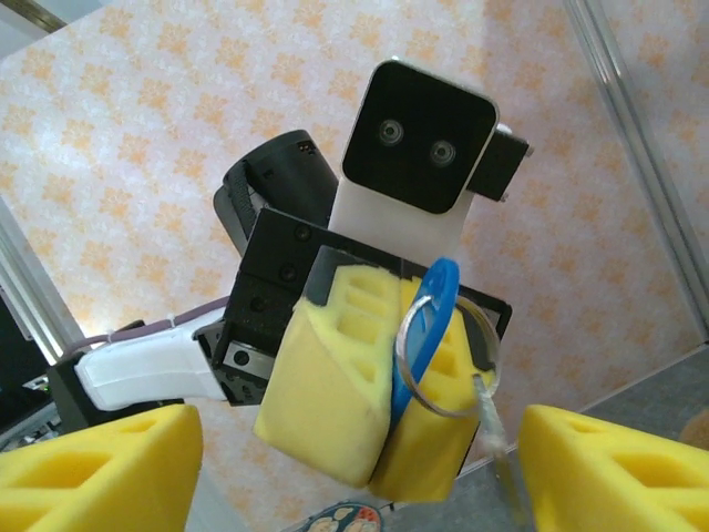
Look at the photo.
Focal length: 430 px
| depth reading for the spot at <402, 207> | 6 inches |
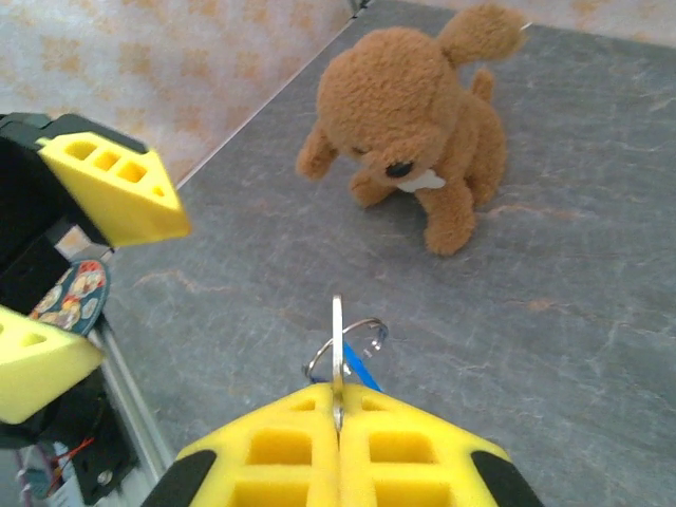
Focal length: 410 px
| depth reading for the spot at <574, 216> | 16 inches |
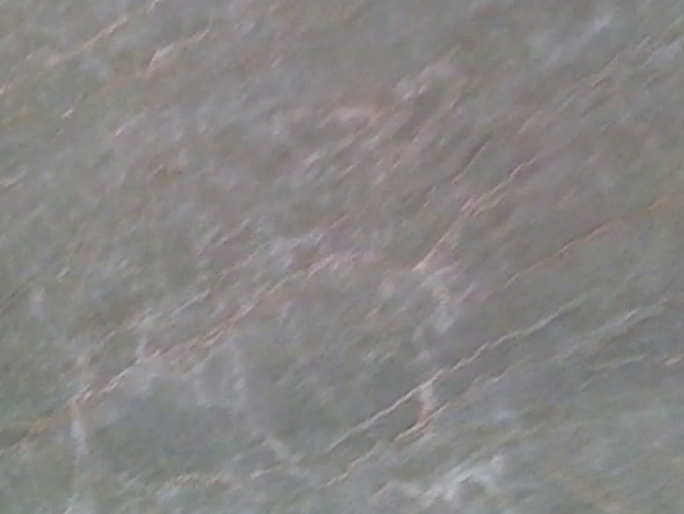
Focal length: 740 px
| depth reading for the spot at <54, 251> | 13 inches |
